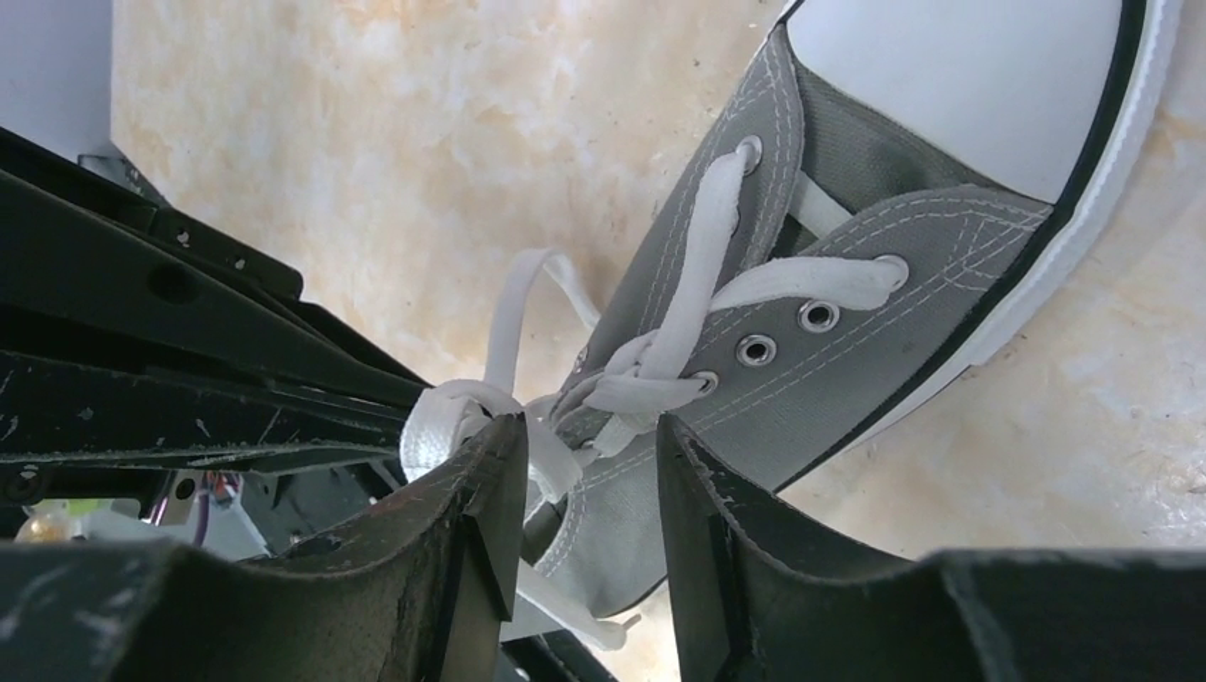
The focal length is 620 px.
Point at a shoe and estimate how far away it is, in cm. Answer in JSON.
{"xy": [885, 213], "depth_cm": 12.7}
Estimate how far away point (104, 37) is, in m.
0.509
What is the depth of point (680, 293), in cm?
14.1
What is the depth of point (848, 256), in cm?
13.3
